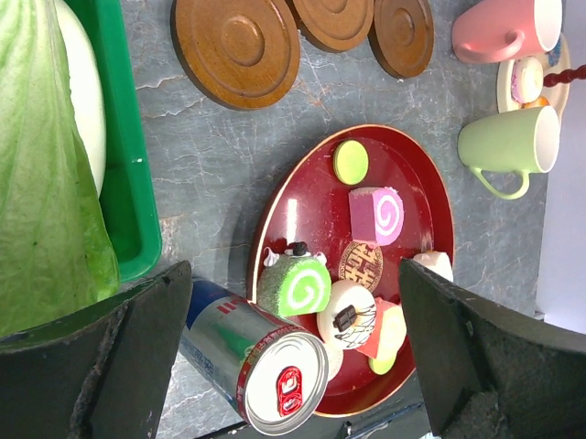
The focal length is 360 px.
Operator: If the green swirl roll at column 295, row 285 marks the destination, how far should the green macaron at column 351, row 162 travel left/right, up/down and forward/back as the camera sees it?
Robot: left 2.2 inches, then down 4.4 inches, then back 2.5 inches
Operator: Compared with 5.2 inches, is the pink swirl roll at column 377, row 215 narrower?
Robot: yep
